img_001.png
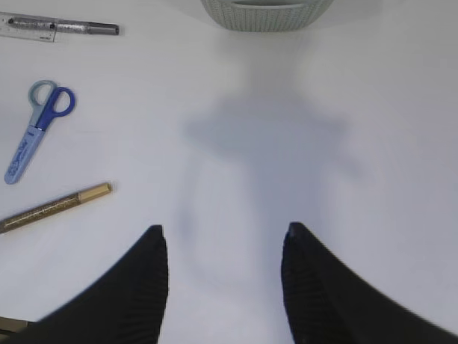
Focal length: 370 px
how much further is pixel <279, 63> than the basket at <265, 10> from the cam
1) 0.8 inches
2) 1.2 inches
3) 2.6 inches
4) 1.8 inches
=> 3
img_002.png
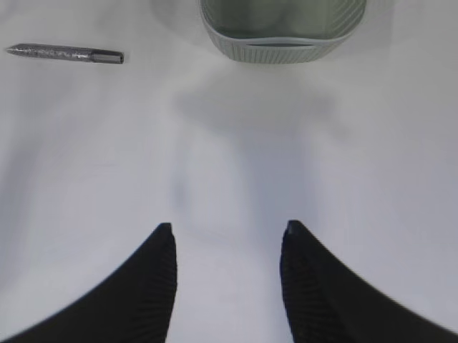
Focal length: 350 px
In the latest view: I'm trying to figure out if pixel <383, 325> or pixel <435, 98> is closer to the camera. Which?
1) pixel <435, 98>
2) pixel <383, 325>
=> 2
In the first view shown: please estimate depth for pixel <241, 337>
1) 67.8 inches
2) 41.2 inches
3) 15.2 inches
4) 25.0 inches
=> 3
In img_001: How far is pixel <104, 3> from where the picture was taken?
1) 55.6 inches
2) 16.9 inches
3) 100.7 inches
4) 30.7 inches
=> 2
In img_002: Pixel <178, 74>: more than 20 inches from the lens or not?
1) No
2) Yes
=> 1
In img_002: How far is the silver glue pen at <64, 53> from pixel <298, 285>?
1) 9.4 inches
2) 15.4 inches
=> 2
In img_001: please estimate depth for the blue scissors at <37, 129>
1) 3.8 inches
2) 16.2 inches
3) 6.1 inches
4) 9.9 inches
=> 2
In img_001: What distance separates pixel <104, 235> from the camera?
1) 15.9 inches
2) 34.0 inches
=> 1
